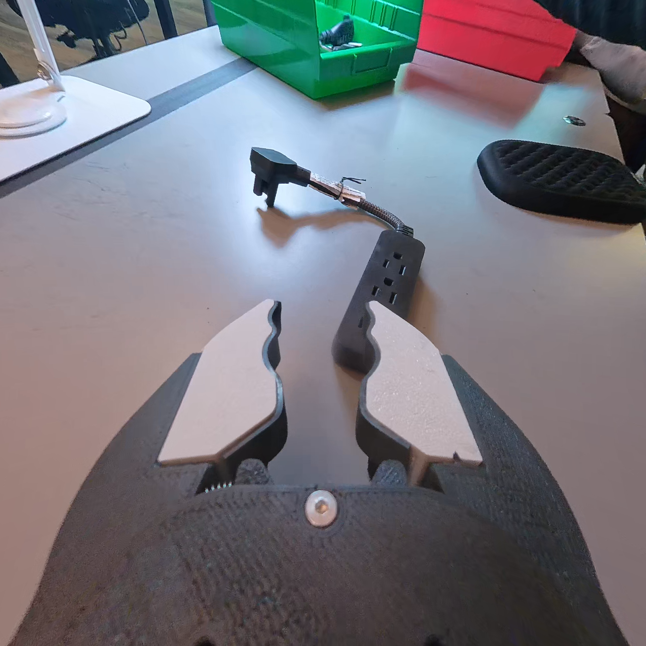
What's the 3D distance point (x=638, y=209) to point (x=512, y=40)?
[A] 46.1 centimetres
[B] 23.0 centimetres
[A]

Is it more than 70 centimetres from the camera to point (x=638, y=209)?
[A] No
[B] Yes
[A]

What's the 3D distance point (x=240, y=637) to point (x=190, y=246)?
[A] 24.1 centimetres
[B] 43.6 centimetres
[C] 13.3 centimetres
[A]

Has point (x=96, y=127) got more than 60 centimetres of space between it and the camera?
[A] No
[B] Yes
[A]

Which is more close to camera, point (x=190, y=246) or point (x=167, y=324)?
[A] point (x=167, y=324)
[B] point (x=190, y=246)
[A]

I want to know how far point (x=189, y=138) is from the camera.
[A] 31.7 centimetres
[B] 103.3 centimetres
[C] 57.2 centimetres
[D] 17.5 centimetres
[A]

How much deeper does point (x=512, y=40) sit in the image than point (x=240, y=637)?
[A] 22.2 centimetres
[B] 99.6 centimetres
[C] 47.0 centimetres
[C]

